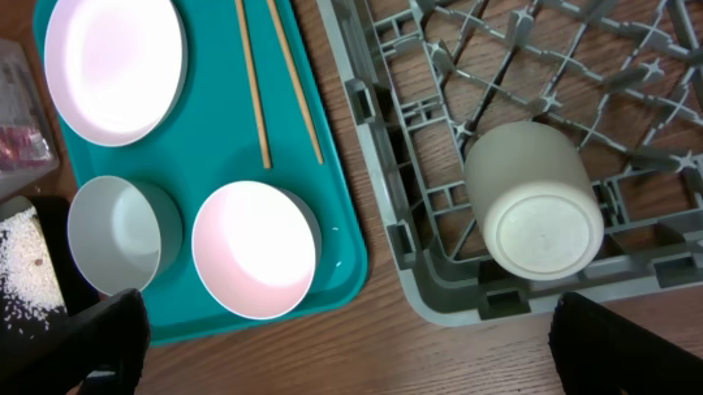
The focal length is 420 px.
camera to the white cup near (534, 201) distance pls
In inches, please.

8.0 inches

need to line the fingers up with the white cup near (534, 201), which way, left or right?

right

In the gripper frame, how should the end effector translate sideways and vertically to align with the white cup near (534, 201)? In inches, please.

right 3.5 inches, down 1.3 inches

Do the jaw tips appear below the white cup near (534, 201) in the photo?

yes

